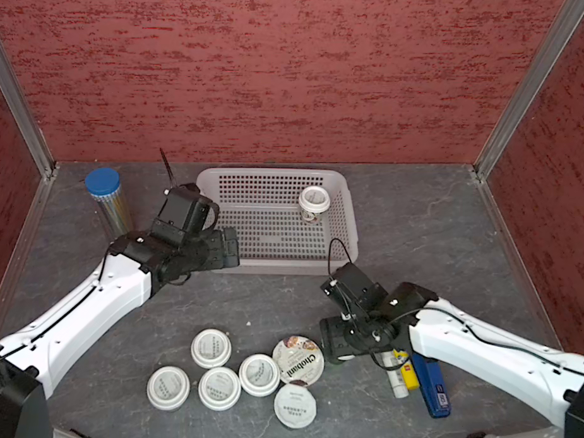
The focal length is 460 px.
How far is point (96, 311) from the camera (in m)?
0.503
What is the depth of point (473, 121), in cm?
116.7
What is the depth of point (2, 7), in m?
0.935
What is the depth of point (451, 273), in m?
1.033
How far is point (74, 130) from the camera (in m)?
1.185
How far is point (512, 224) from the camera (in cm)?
115.6
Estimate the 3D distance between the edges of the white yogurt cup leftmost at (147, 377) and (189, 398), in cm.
8.1
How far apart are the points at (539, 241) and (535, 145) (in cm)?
22.4
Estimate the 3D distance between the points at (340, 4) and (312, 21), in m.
0.065
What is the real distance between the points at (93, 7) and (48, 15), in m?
0.100
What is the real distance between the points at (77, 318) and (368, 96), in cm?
86.9
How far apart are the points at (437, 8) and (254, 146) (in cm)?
52.7
